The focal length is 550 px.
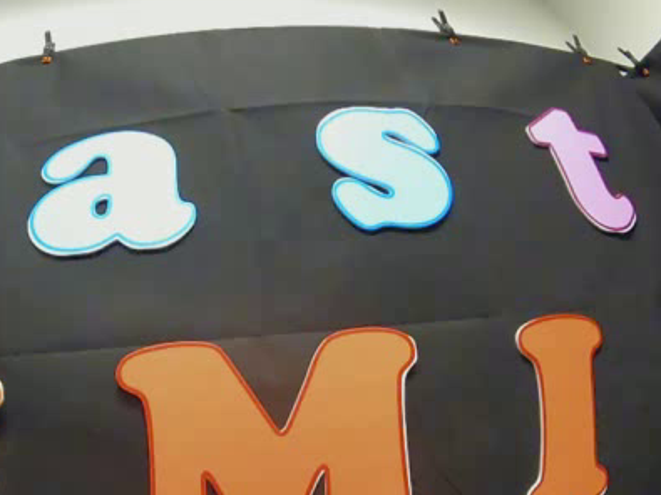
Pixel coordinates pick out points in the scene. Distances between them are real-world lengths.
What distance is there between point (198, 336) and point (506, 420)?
42.4 centimetres

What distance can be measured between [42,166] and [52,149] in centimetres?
3.6

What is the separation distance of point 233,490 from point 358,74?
79.4 cm

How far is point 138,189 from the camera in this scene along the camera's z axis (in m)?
0.710

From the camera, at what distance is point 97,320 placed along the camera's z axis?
612mm

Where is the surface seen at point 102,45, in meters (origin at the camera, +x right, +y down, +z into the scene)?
(-0.352, -0.425, 0.833)

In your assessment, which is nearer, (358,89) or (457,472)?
(457,472)

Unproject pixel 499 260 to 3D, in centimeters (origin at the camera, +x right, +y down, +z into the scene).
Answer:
(24.7, 0.8, 75.5)

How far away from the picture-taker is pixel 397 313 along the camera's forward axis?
71.6 cm

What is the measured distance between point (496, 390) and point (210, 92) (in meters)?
0.645

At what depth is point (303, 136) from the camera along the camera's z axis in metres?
0.815

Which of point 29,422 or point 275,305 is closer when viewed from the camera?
point 29,422

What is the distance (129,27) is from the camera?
0.891 m

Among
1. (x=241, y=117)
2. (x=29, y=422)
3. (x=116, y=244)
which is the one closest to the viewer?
(x=29, y=422)

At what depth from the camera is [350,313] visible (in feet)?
2.292

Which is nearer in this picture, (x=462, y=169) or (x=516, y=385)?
(x=516, y=385)

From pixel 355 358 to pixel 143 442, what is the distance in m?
0.291

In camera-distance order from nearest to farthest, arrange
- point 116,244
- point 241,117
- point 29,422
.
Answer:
1. point 29,422
2. point 116,244
3. point 241,117

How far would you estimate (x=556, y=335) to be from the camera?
68.5cm

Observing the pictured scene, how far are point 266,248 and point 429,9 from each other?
33.34 inches

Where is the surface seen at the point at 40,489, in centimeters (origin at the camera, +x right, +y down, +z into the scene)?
(-33.4, 32.4, 50.4)

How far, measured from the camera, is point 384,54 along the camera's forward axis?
98.3 centimetres

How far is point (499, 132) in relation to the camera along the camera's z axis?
868 mm
